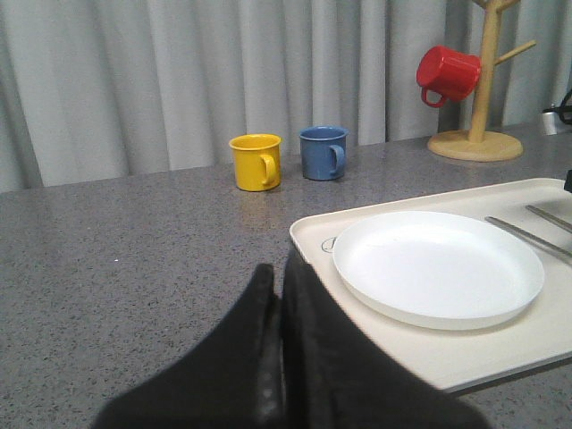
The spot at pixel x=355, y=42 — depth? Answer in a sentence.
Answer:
In camera coordinates, the spot at pixel x=355, y=42 has a depth of 774 mm.
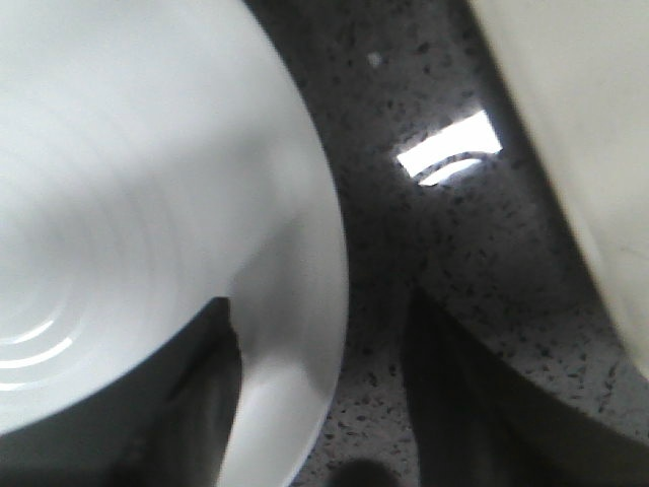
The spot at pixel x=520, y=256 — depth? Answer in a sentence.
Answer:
In camera coordinates, the spot at pixel x=520, y=256 has a depth of 114 mm.
